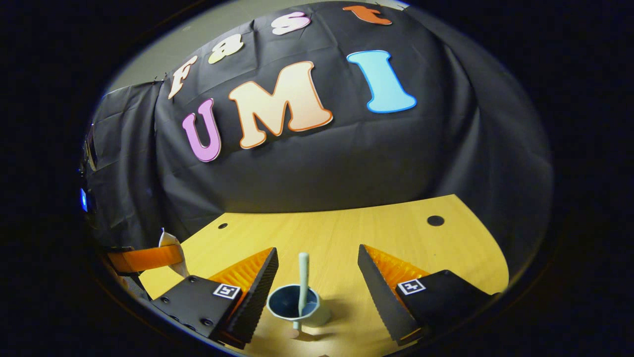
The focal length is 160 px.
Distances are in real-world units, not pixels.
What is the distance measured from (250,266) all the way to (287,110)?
1.749 feet

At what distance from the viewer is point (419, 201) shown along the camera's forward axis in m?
0.464

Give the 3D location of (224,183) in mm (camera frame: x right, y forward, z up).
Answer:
(-427, 644, -3)

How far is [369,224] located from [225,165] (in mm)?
622

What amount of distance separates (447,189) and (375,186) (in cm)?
31.0

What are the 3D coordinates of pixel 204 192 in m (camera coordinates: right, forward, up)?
(-0.600, 0.693, -0.058)

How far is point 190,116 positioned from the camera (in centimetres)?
52.3

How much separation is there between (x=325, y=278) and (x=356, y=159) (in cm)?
40.4

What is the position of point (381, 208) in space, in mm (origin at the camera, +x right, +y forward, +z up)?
(216, 497, -99)

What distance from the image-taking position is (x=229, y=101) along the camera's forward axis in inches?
19.41

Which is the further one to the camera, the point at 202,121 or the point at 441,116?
the point at 202,121

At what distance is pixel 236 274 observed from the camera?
0.288ft

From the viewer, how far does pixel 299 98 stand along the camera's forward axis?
18.50 inches

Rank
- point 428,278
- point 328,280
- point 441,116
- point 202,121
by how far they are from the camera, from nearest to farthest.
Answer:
1. point 428,278
2. point 328,280
3. point 441,116
4. point 202,121

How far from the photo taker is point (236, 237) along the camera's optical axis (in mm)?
500

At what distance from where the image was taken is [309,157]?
537 millimetres

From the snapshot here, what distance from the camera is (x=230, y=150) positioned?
577 mm

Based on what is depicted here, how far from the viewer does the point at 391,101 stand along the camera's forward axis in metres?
0.411

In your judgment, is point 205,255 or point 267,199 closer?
point 205,255

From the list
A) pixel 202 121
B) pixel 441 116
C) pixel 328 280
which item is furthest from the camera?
pixel 202 121

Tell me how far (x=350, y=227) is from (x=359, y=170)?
212mm

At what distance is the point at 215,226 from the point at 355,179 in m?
0.650

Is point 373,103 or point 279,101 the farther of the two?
point 279,101
